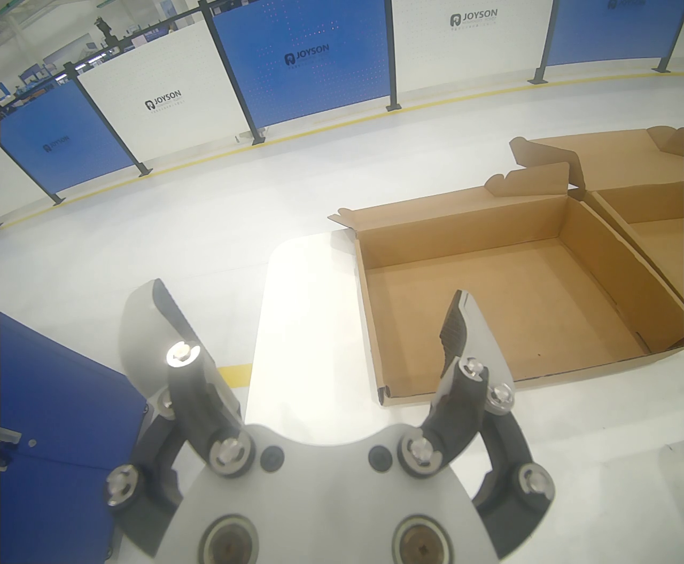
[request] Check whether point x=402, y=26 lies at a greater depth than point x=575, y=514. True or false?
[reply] true
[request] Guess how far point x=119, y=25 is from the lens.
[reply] 2.28 m
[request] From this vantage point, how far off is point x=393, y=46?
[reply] 2.24 m
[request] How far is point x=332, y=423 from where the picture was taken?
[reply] 0.29 m
